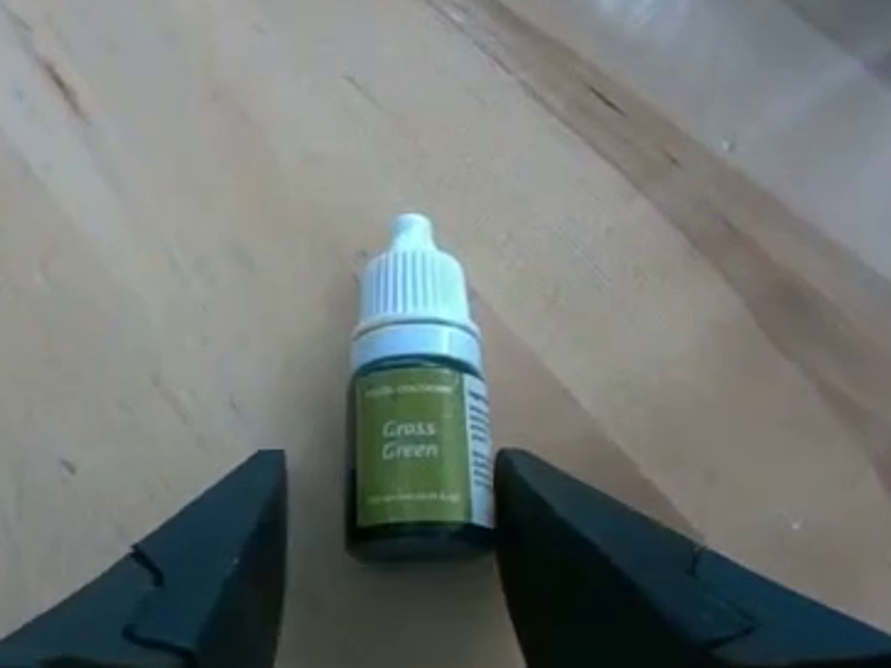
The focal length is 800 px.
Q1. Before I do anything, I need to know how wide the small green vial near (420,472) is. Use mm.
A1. around 17 mm

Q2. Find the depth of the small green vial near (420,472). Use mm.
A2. around 95 mm

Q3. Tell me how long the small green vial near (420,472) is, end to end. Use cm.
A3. around 4.9 cm

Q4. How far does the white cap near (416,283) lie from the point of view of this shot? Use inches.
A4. around 4.3 in

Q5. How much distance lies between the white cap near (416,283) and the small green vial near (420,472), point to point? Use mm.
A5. around 27 mm

